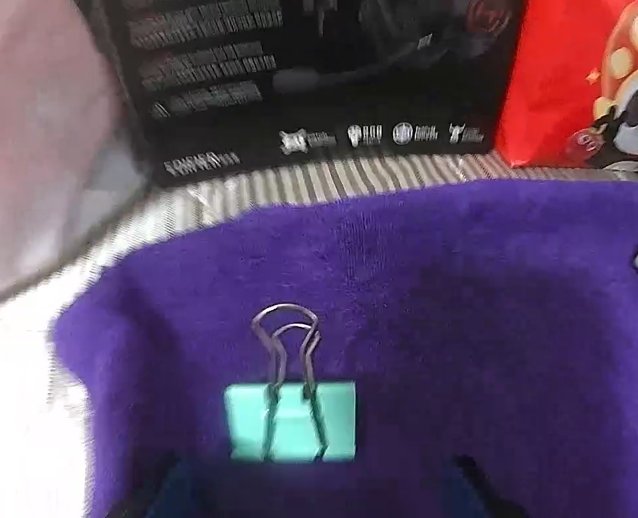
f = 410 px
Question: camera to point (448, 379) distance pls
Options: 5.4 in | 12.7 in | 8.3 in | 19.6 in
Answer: 5.4 in

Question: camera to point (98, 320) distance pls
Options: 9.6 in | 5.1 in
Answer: 5.1 in

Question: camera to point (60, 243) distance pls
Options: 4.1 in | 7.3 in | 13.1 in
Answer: 7.3 in

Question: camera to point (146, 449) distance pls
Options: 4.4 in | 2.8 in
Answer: 4.4 in

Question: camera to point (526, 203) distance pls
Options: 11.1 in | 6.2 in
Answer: 6.2 in

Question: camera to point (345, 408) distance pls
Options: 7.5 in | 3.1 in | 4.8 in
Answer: 4.8 in

